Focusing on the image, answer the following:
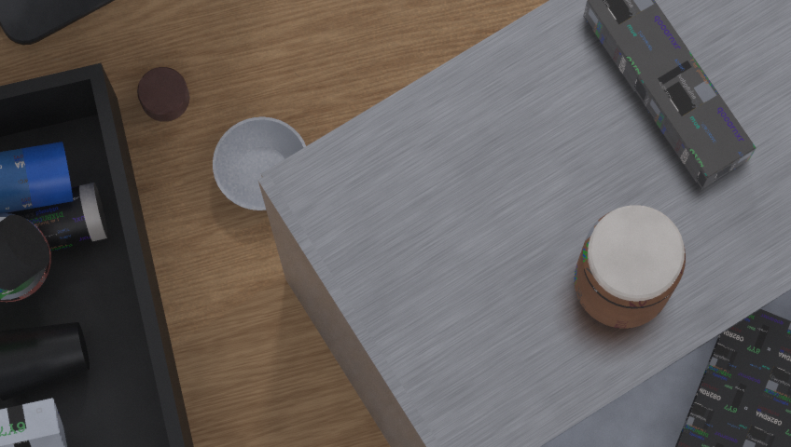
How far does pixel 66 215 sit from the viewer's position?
2.124m

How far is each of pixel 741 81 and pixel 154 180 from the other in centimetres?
67.5

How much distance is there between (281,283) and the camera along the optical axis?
2168mm

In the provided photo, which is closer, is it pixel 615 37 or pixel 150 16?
pixel 615 37

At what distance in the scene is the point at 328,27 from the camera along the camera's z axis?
2.231 meters

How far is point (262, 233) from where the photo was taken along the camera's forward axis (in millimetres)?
2180

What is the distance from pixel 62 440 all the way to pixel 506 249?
52.8 centimetres

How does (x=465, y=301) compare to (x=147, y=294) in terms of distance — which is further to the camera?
(x=147, y=294)

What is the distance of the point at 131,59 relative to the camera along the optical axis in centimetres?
222.4

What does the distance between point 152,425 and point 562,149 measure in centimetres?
58.2

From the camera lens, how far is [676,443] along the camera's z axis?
185.1 cm

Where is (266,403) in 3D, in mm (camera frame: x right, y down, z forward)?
(-129, 181, 2140)

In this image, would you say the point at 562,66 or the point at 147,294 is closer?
the point at 562,66

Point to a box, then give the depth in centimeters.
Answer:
(671,87), 175.0 centimeters

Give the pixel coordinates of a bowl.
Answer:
(252, 157)

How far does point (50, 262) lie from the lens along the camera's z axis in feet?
6.933

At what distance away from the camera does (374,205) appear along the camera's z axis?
1.771 m

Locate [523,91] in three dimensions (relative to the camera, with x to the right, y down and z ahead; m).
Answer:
(0.108, -0.111, 1.792)

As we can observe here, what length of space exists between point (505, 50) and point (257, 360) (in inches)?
19.91
